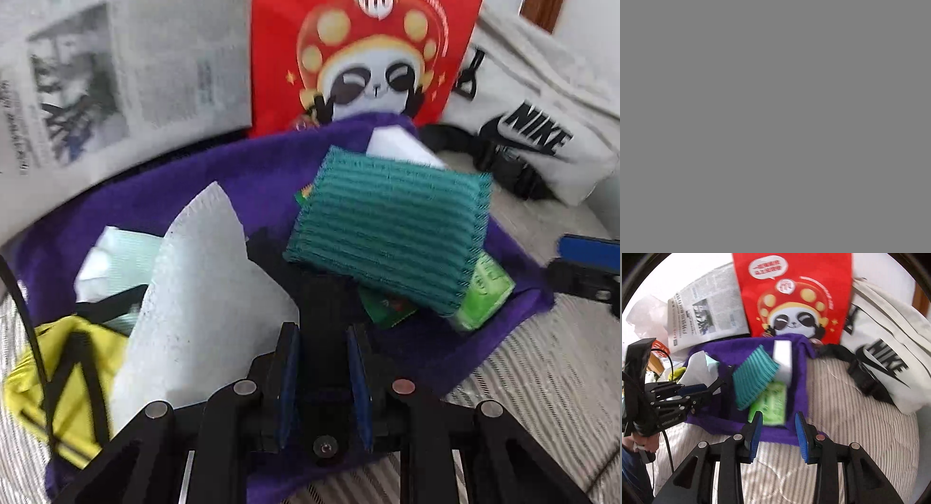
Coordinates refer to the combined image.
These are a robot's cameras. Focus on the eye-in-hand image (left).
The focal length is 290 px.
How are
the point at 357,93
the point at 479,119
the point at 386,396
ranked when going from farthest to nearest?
the point at 479,119 → the point at 357,93 → the point at 386,396

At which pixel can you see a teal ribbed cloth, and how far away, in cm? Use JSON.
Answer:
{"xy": [388, 227], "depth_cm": 16.8}

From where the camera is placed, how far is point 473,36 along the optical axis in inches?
8.52

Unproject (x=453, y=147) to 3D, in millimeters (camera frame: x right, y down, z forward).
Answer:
(171, -128, 306)

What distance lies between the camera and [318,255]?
0.182 m

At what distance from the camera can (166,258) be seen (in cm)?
9.2

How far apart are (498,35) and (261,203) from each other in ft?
1.040

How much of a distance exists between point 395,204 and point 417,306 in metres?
0.063

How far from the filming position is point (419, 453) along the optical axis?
52 millimetres

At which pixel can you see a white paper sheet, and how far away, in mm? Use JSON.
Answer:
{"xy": [203, 289], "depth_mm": 95}

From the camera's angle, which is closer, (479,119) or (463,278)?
(463,278)

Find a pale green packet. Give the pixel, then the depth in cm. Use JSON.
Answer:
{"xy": [113, 260], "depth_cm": 14.0}

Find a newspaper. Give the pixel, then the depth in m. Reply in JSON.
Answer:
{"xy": [103, 70], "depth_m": 0.124}

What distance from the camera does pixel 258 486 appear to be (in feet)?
0.303

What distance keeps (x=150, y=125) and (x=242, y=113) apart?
7.2 cm

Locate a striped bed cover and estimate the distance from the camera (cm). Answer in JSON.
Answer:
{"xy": [541, 384], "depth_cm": 15.3}

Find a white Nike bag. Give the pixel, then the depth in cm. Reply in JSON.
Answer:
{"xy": [545, 118], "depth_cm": 23.0}

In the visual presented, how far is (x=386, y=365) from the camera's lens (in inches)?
3.46

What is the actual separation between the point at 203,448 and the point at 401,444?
0.167 feet

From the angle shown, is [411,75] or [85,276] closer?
[85,276]

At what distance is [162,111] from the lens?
0.551 feet

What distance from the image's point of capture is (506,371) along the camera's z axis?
16.0 cm

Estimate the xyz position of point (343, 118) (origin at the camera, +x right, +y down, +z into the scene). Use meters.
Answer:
(0.030, -0.121, 0.243)
